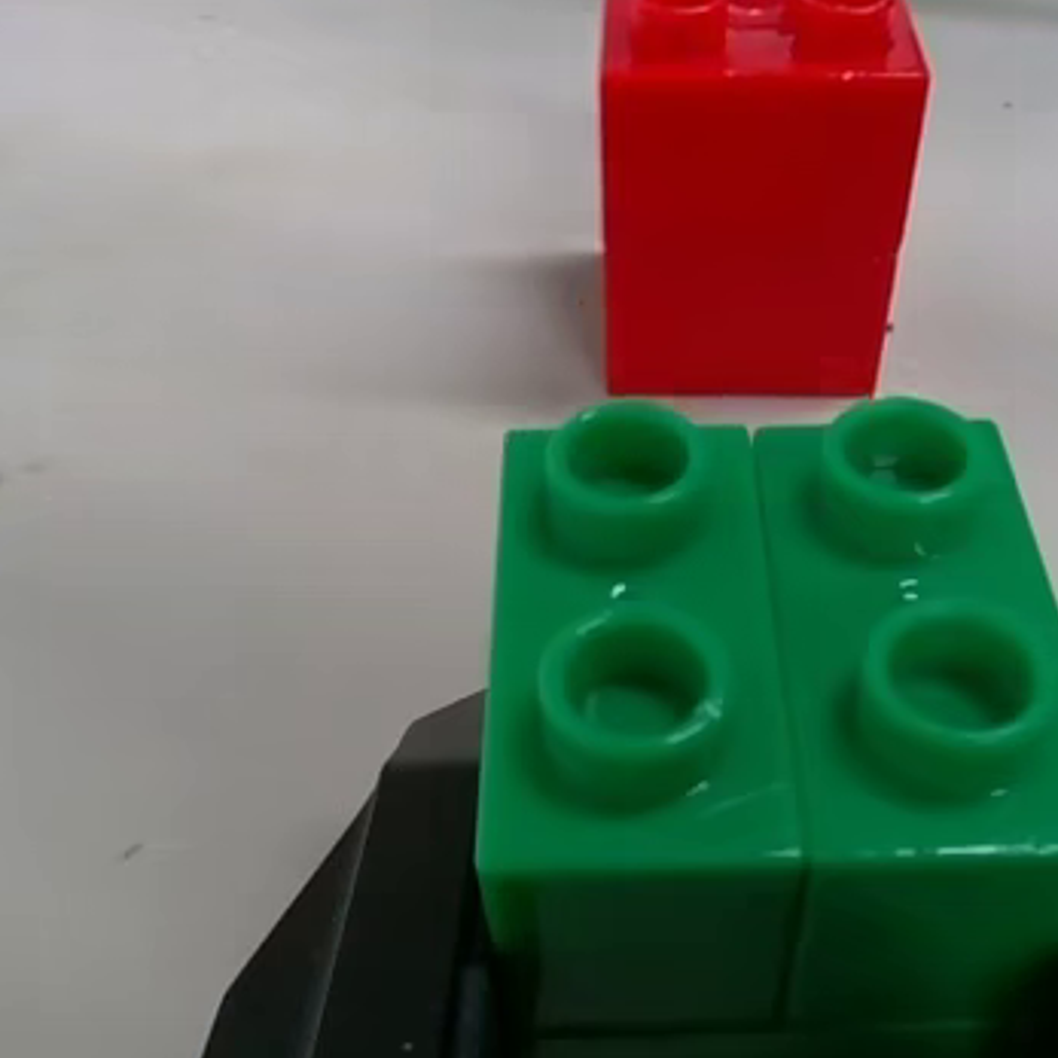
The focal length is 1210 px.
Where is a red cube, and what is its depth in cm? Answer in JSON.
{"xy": [763, 77], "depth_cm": 11.2}
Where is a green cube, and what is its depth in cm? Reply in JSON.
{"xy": [968, 824], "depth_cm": 6.2}
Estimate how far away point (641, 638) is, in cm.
6.7
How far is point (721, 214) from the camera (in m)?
0.121
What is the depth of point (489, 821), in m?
0.064
